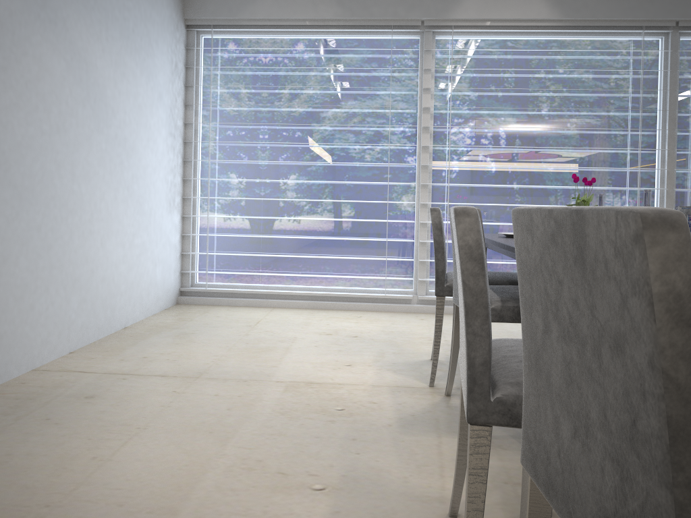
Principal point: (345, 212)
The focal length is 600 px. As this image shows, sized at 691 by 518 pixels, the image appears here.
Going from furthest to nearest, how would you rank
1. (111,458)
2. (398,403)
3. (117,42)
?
(117,42)
(398,403)
(111,458)

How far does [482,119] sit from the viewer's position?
14.5ft

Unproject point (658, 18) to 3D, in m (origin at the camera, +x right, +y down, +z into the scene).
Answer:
(2.19, -1.35, 4.17)

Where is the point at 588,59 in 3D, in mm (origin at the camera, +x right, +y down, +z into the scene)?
(1776, -1116, 4367)

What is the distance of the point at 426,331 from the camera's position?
12.0ft

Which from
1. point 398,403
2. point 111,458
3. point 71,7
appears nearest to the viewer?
point 111,458

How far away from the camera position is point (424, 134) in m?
4.38

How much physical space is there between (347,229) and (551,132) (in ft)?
5.48

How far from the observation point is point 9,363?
2.47m

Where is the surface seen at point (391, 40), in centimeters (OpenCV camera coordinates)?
(34, -128, 447)

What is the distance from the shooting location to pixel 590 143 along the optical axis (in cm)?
437

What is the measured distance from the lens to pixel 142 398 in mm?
2285

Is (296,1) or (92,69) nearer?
(92,69)

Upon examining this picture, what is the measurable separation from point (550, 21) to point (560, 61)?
30 cm

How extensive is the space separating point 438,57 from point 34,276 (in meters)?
3.10

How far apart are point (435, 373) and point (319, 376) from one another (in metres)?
0.51

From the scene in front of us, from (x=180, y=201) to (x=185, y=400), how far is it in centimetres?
240

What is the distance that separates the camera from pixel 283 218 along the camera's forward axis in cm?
444

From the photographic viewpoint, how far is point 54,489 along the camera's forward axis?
155 centimetres

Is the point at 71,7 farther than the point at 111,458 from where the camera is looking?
Yes

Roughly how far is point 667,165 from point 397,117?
195cm

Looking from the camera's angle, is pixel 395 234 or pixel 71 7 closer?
pixel 71 7

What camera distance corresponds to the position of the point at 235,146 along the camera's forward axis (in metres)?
4.56
